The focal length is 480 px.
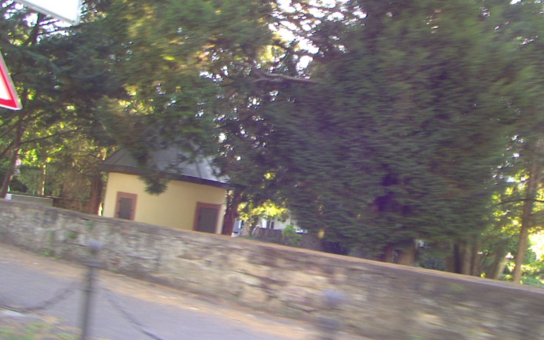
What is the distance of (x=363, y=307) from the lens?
554cm

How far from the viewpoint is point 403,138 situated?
8133 millimetres

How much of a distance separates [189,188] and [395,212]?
7690mm

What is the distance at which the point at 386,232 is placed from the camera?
858 cm

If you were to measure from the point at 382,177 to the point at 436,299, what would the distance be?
3463mm

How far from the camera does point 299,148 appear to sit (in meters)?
8.81

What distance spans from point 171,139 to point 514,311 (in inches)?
259

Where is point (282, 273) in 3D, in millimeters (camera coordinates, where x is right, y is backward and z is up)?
(145, -6269, -1321)

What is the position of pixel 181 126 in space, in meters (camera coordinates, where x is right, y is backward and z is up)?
(-1.58, -8.65, 0.73)

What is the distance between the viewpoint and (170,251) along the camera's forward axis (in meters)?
7.48

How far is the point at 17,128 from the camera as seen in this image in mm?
15765

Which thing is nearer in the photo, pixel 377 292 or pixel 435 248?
pixel 377 292

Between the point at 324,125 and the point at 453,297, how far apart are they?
200 inches

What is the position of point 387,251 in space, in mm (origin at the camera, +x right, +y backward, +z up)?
(2261, -9146, -1527)

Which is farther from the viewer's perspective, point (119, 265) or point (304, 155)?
point (304, 155)

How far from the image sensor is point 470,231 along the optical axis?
27.7 ft

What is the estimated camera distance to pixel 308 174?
8806 mm

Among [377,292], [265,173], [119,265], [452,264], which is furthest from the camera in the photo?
[452,264]

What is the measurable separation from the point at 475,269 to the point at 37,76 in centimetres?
1408

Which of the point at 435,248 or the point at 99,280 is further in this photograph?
the point at 435,248

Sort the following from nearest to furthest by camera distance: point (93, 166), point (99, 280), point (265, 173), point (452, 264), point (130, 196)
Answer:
point (99, 280) → point (265, 173) → point (130, 196) → point (452, 264) → point (93, 166)

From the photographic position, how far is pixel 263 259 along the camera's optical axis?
645 centimetres

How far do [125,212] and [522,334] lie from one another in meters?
12.4
